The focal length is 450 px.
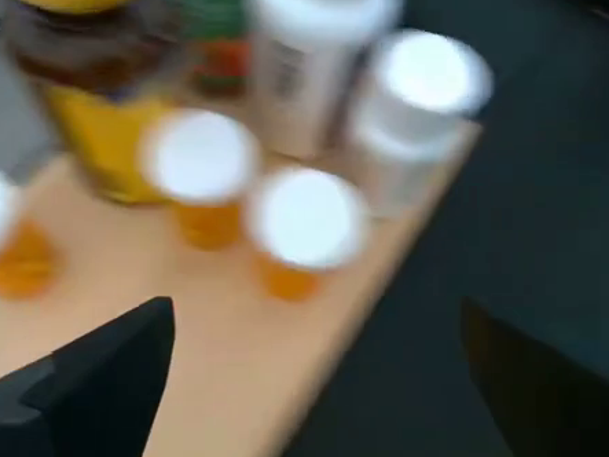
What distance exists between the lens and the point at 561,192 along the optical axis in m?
0.348

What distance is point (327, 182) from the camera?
0.192m

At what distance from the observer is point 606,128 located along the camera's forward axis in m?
0.381

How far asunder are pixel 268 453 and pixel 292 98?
6.78 inches

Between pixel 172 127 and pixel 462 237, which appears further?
pixel 462 237

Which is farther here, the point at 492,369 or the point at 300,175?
the point at 300,175

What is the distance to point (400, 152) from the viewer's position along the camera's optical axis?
8.31 inches

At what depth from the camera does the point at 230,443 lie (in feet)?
0.661

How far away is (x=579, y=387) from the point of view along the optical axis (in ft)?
0.231

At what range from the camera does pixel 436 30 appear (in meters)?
0.400

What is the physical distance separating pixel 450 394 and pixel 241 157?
19.1cm

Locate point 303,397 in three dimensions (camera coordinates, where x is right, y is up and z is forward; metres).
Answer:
(-0.001, -0.083, 0.217)

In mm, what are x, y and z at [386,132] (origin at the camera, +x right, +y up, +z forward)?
(37, 44, 207)

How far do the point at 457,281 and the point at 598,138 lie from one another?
188 mm

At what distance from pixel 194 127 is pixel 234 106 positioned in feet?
0.290

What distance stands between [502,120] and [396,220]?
6.67 inches

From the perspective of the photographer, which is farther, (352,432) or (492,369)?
(352,432)

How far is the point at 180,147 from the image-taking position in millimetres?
188

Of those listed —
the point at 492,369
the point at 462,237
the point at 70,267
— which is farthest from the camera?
the point at 462,237

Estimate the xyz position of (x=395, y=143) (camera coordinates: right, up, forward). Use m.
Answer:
(0.041, 0.039, 0.209)

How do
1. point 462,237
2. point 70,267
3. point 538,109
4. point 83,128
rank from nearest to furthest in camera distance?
point 83,128
point 70,267
point 462,237
point 538,109

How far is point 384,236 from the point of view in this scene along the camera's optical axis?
0.258m

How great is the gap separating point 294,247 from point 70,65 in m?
0.107
